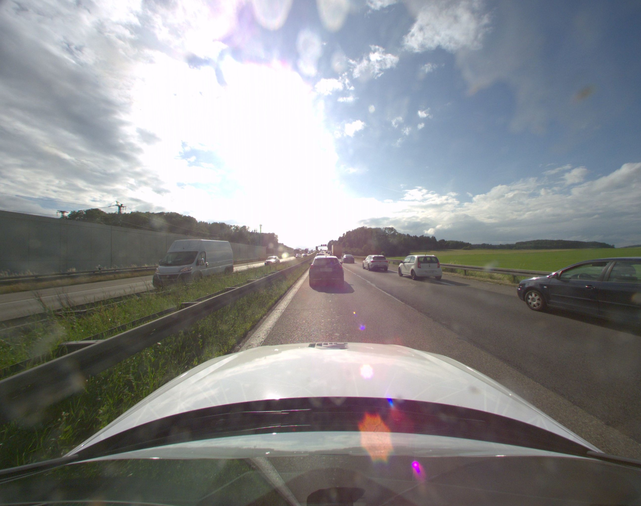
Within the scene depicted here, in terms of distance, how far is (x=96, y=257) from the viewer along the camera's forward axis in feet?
86.8

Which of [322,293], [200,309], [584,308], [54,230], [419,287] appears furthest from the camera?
[54,230]

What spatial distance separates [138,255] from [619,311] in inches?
1647

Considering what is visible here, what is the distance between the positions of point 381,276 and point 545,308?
414 inches

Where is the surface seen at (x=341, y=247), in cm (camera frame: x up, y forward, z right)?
(121, 7053, 489)

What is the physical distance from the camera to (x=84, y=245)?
25171mm

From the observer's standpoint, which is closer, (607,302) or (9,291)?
(607,302)

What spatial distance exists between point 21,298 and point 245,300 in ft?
43.7

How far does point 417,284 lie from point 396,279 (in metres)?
2.17

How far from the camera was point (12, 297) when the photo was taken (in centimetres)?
1234

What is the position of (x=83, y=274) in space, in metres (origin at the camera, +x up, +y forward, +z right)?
(-1.94, 20.70, -20.80)

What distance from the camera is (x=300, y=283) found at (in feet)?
42.8

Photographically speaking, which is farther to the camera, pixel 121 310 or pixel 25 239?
pixel 25 239

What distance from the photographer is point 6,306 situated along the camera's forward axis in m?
9.25

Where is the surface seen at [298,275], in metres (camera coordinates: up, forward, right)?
(-1.60, 16.33, -1.83)

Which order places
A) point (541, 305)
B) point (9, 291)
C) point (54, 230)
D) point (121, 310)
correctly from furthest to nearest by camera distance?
1. point (54, 230)
2. point (9, 291)
3. point (541, 305)
4. point (121, 310)

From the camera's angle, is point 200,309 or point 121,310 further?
point 121,310

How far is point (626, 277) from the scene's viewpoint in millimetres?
4758

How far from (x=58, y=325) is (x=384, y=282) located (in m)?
11.5

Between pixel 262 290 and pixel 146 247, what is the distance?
3483cm

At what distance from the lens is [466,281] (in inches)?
510

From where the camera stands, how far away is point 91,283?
18935 millimetres

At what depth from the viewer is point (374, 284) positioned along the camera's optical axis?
11799 mm
